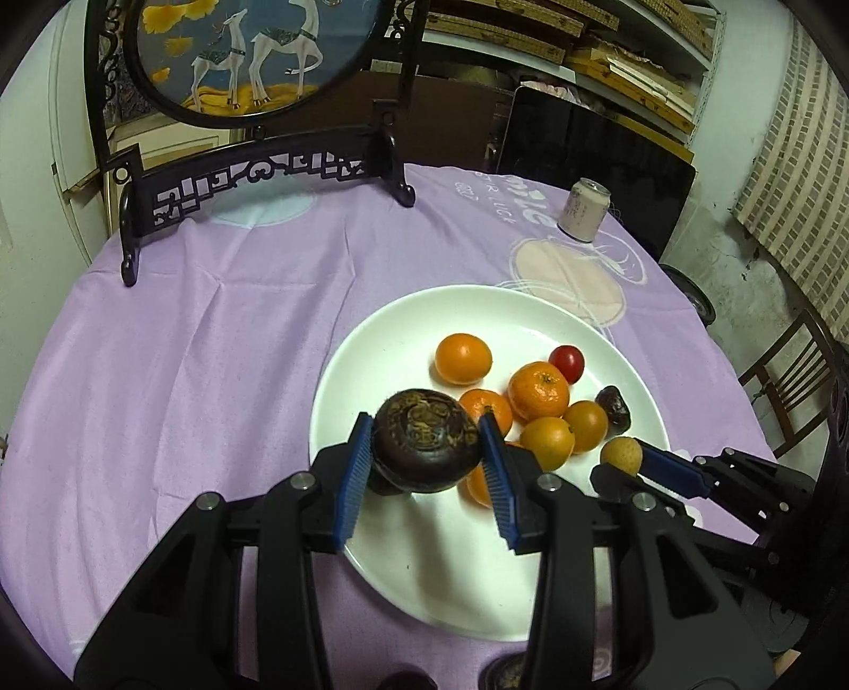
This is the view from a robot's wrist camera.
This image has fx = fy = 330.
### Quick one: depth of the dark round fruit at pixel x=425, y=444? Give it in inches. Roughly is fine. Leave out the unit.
4

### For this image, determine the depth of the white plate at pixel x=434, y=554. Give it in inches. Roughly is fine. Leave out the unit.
6

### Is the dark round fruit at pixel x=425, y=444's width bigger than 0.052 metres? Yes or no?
no

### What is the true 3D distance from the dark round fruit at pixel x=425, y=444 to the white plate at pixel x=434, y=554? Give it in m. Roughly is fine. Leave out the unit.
0.10

